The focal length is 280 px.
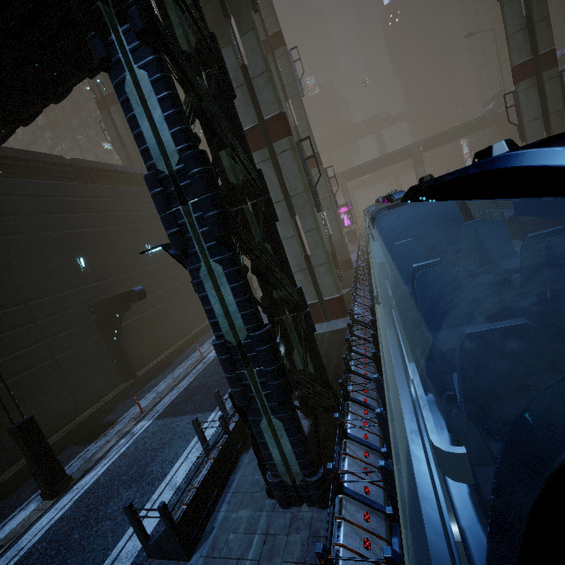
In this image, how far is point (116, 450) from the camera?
31.9 feet

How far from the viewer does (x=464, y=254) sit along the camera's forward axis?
5.28 metres

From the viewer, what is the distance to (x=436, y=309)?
3121 mm

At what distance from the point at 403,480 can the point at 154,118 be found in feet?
24.9

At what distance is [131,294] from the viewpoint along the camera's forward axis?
47.7ft

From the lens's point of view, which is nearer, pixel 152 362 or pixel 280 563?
pixel 280 563

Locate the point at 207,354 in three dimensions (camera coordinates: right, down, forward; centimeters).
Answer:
(-434, 413, 1623)

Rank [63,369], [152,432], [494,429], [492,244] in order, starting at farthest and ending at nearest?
[63,369]
[152,432]
[492,244]
[494,429]

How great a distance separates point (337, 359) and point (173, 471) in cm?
625

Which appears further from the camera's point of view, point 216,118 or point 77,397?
point 77,397

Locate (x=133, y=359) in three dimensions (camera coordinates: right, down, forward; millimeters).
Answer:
(-9256, 4807, 17578)

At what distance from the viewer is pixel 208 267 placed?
4.77 m

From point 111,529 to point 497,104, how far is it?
69148mm

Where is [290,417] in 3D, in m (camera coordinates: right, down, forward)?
(0.15, 2.41, 5.07)

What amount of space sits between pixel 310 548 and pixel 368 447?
1.96 m

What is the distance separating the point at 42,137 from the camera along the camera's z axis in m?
52.3

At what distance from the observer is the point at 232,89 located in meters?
6.39

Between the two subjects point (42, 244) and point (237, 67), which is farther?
point (42, 244)

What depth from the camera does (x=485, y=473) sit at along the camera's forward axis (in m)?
3.31

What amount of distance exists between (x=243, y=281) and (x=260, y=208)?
2.57 metres

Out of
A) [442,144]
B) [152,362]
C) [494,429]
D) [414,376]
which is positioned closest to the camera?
[494,429]

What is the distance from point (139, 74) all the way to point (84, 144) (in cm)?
6085

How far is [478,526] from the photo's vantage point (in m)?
3.15
